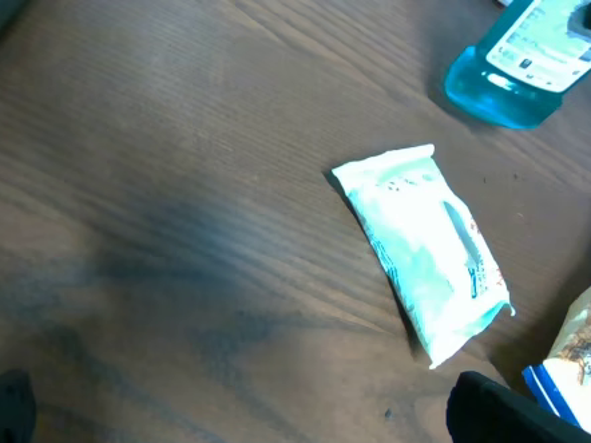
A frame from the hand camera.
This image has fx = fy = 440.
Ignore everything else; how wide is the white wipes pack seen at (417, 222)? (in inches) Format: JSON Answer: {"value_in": 2}
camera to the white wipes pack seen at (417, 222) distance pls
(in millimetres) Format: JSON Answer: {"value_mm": 241}
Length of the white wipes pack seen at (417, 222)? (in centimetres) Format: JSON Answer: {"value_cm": 12}
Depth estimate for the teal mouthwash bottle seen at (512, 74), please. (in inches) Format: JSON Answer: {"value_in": 11}
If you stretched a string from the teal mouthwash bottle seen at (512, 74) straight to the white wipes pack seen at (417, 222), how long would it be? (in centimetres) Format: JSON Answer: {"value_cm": 14}
